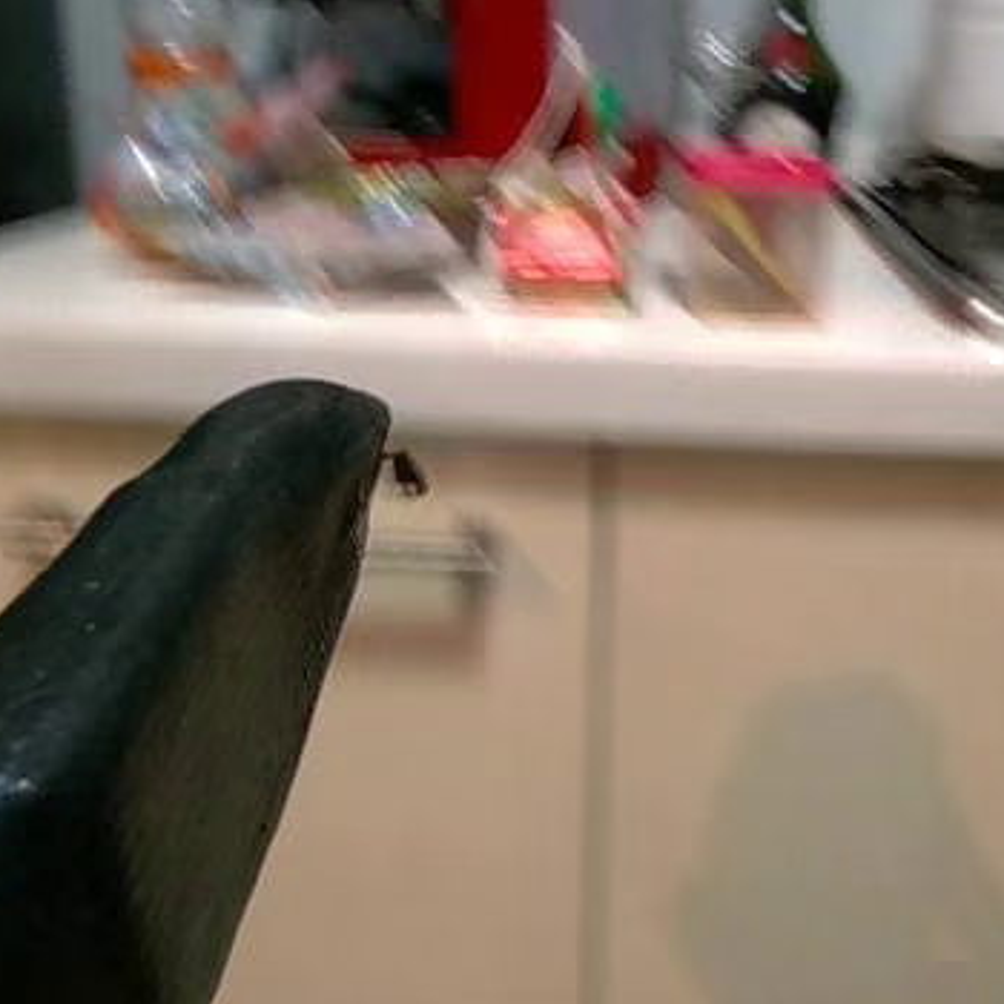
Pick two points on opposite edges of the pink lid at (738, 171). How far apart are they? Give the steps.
Actual size: about 6.3 cm
Edges: (686, 169), (832, 176)
Apparent size = sqrt((832 - 686)^2 + (176 - 169)^2) = 146 px
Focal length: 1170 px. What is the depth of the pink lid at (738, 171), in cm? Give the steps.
Distance = focal length * actual size / apparent size = 1170 * 6.3 / 146 = 50.5 cm
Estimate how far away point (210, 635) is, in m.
0.07
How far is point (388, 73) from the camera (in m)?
0.89
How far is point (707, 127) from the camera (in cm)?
88.2
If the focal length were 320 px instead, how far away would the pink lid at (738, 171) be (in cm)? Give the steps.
Distance = focal length * actual size / apparent size = 320 * 6.3 / 146 = 13.8 cm
